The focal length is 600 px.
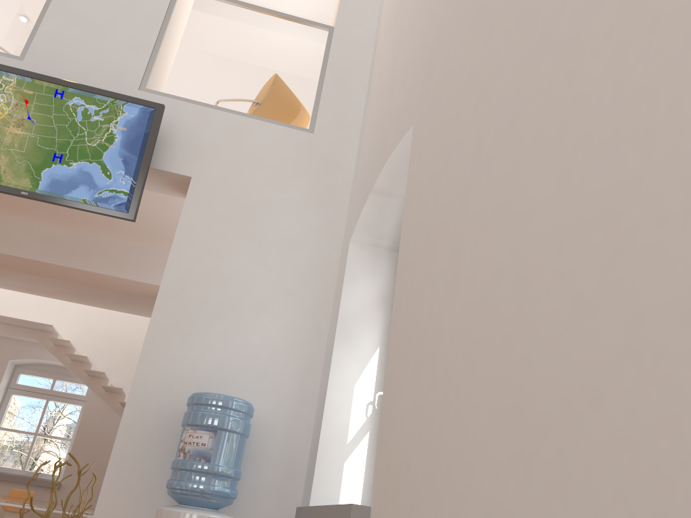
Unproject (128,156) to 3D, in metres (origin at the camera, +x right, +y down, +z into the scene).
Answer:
(-1.43, -0.68, 3.94)

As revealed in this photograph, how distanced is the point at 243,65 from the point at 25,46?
1.54m

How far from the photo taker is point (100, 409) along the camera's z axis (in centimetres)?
938

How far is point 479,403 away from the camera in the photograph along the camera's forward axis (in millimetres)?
1350

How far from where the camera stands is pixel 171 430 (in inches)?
138

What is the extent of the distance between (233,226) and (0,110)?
1.64 m

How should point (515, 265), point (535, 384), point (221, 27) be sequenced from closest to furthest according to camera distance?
point (535, 384), point (515, 265), point (221, 27)

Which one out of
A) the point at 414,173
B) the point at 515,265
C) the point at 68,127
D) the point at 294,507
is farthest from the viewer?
the point at 68,127

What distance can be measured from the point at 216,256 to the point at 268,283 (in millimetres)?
389

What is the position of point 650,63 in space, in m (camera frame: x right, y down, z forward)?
(0.50, -0.32, 0.98)

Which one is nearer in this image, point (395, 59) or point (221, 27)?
point (395, 59)

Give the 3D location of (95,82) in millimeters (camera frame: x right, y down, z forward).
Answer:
(-1790, -1263, 4284)

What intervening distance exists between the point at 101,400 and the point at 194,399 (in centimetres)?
704

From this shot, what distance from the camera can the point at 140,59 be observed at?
4442mm

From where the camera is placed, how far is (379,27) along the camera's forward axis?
16.0ft

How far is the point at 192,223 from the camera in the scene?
4.03 meters

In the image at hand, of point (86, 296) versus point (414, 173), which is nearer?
point (414, 173)

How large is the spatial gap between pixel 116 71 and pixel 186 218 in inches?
50.8

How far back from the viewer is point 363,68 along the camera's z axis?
16.0ft

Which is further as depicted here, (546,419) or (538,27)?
(538,27)

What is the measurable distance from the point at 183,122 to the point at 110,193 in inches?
31.2

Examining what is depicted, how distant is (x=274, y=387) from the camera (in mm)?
3732

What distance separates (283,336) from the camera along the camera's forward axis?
387 centimetres
